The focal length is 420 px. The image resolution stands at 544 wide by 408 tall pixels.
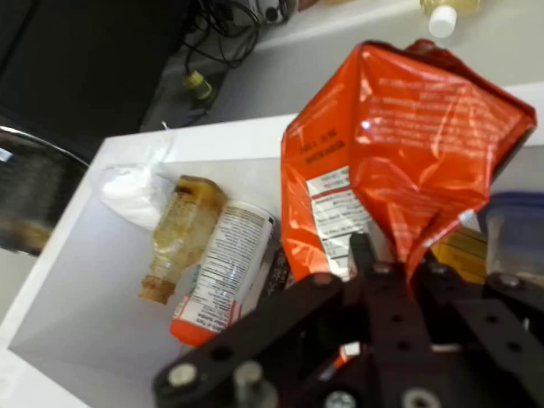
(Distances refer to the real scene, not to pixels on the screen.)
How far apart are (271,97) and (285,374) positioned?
67.6 cm

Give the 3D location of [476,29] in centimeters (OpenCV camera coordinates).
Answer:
(27.4, -23.4, 53.9)

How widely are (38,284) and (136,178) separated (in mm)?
145

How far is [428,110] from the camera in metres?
0.14

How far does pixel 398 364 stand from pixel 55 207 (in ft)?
1.70

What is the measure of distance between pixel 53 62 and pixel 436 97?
1.612 ft

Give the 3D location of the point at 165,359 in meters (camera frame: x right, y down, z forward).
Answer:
(-0.128, 0.190, 0.518)

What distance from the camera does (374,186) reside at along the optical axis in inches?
5.68

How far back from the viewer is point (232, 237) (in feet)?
1.34

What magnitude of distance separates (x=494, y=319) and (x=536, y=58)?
0.50 meters

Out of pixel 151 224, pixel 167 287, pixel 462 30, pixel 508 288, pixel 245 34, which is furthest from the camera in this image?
pixel 245 34

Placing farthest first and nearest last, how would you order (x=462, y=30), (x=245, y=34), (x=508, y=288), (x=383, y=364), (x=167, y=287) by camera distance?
(x=245, y=34)
(x=462, y=30)
(x=167, y=287)
(x=508, y=288)
(x=383, y=364)

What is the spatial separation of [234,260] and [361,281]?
0.944 ft

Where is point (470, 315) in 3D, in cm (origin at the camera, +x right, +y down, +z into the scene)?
(4.7, 2.6, 9.5)

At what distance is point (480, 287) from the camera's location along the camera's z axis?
0.12 metres

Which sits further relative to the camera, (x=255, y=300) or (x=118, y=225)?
(x=118, y=225)

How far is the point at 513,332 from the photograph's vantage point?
8.8cm

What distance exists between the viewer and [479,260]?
0.28 meters

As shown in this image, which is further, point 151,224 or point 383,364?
point 151,224

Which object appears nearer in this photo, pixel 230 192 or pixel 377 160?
pixel 377 160

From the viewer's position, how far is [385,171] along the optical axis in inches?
5.64

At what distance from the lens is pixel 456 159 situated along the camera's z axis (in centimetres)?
13.4

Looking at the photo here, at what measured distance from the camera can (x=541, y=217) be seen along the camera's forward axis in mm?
219
